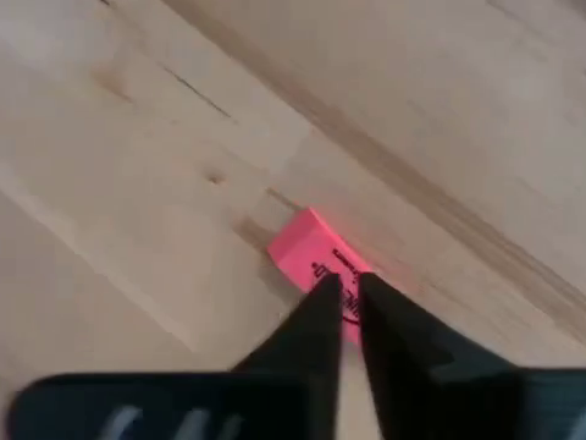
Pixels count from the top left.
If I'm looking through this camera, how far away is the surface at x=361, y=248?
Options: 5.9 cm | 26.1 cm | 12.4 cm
12.4 cm

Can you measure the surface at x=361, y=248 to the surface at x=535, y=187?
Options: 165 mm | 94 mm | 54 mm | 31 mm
54 mm

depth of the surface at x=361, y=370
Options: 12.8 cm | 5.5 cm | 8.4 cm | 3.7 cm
12.8 cm

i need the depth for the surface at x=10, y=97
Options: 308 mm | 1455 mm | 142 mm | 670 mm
142 mm

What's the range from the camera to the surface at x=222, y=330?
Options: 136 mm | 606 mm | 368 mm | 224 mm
136 mm

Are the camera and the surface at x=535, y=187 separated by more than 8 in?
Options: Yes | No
No

